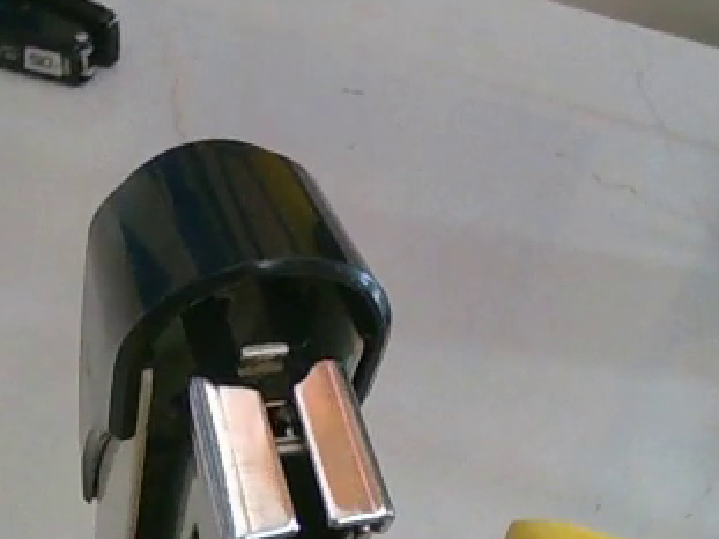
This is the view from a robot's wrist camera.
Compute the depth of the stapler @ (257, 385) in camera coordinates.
8.2 cm

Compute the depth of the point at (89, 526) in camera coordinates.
28.5 cm

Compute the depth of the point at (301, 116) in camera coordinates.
46.6 cm

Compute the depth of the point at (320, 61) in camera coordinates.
50.8 cm

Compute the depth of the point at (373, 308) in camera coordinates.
8.6 cm

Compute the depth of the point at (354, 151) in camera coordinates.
45.3 cm

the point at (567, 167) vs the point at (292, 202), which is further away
the point at (567, 167)

